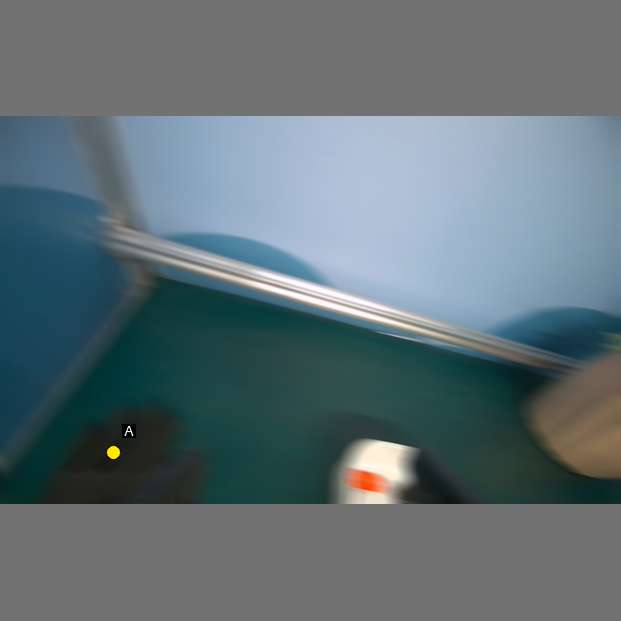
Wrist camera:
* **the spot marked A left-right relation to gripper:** left
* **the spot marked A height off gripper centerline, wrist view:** down 15 cm
